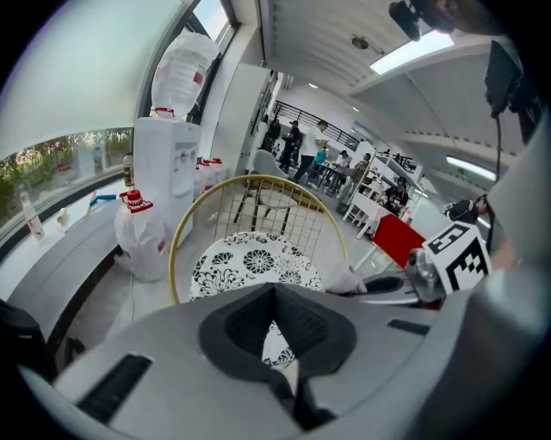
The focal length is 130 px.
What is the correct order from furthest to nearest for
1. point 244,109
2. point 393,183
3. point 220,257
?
point 393,183
point 244,109
point 220,257

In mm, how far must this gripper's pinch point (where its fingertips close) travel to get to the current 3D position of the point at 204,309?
70

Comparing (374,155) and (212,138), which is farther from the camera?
(374,155)

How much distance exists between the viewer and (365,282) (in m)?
0.162

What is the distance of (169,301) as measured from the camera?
54.5cm

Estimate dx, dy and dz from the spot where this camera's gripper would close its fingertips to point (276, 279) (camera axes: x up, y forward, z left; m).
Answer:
(-0.146, 0.299, 0.000)

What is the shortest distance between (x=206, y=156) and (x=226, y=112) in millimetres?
654

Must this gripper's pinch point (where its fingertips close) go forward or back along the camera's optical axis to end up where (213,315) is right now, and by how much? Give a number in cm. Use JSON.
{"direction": "back", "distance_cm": 5.5}

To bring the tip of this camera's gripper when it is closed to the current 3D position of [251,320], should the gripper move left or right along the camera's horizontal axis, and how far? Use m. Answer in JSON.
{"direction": "left", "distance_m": 0.023}

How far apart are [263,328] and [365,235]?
326.9 centimetres

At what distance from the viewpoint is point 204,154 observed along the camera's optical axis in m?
1.546

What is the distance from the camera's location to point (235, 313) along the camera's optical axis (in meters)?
0.061

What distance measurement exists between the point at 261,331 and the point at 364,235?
3.244 metres

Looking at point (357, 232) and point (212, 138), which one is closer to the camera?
point (212, 138)

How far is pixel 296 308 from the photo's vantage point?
0.074 metres

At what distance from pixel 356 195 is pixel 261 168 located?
240.2 cm

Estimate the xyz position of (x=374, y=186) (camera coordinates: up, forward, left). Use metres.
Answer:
(0.815, 2.651, -2.449)

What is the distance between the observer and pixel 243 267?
38.3 cm

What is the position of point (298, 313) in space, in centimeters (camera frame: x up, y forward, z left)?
(-6.0, 7.2, -1.5)

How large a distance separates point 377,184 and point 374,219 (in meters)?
1.289

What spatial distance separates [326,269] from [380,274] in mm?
1275

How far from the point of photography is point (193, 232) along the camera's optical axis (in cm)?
103.3

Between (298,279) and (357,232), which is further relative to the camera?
(357,232)

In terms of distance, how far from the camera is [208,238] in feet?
3.476

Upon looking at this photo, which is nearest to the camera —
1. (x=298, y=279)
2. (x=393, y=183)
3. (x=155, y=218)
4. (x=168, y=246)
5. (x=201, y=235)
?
(x=298, y=279)

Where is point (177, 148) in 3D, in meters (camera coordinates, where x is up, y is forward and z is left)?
(0.359, 0.507, 0.480)

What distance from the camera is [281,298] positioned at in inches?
3.46
